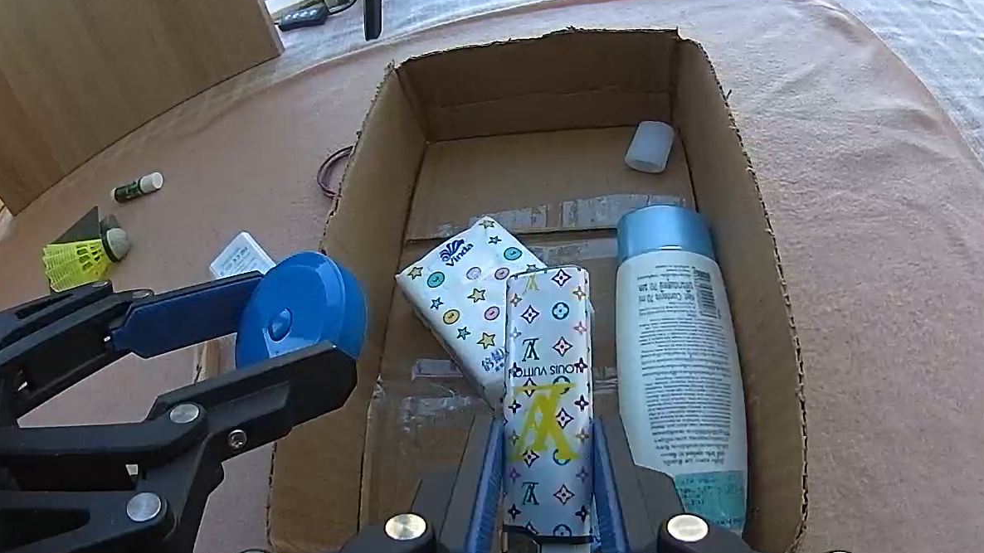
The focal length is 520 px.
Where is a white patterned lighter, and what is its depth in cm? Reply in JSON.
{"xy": [549, 346], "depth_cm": 12.3}
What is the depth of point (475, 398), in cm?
21.8
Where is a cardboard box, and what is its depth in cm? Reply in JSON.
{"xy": [517, 133], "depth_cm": 29.6}
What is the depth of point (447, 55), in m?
0.255
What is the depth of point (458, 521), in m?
0.082
